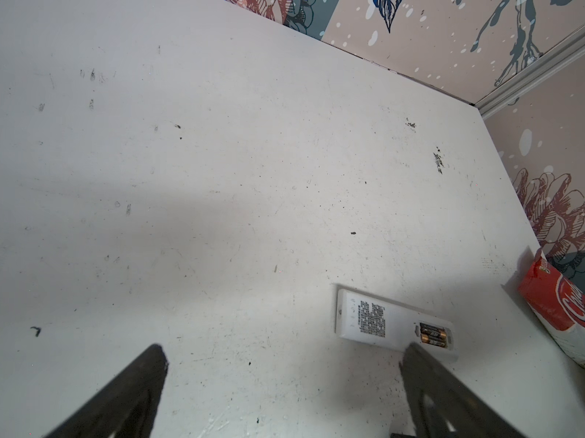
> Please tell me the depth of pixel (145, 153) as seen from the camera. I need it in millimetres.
254
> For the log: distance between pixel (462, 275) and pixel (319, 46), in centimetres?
46.7
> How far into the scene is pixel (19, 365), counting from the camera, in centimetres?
16.6
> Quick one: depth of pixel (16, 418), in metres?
0.159
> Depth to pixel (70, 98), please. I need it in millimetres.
238
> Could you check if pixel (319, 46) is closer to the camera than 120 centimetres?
yes
